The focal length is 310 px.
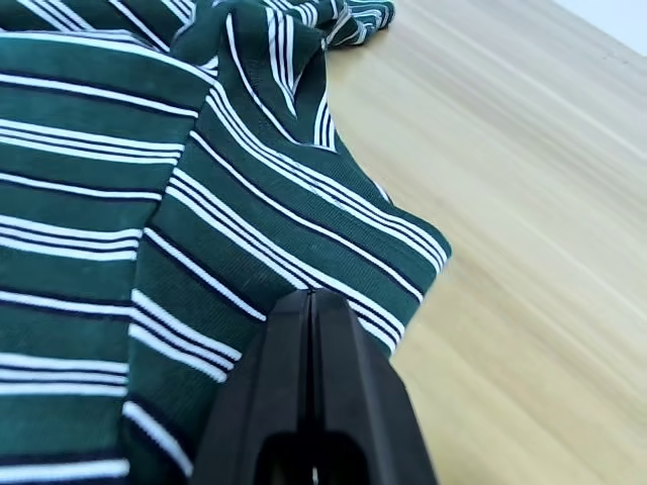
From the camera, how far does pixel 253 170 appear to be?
124 millimetres

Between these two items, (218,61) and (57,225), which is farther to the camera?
(218,61)

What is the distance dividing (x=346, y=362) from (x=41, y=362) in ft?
0.255

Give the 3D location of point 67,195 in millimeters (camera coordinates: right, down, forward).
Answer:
(-85, -22, 102)

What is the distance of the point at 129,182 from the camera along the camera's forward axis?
0.110 m

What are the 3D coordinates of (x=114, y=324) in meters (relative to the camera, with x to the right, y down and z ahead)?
(-0.058, 0.018, 0.087)

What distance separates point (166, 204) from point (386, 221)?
8.4cm

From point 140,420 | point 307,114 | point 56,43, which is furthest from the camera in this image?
point 307,114

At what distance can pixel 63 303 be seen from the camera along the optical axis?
0.284ft

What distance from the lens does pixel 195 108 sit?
128 mm

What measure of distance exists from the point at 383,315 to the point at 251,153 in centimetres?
8.5

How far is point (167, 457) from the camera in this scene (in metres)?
0.073

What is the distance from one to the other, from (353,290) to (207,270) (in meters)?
0.051

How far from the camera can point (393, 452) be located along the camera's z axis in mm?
53

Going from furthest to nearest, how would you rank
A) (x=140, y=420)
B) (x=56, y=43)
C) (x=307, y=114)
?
(x=307, y=114)
(x=56, y=43)
(x=140, y=420)

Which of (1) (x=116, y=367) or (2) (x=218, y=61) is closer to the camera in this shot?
(1) (x=116, y=367)

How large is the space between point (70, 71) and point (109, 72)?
0.040 feet

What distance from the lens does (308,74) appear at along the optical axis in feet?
0.548

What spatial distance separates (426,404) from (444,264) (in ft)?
0.183

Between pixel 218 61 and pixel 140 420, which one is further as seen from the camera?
pixel 218 61

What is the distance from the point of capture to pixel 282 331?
0.076 m

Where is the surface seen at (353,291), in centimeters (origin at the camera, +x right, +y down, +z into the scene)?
(1.1, 1.1, 11.2)

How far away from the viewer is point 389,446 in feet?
0.176
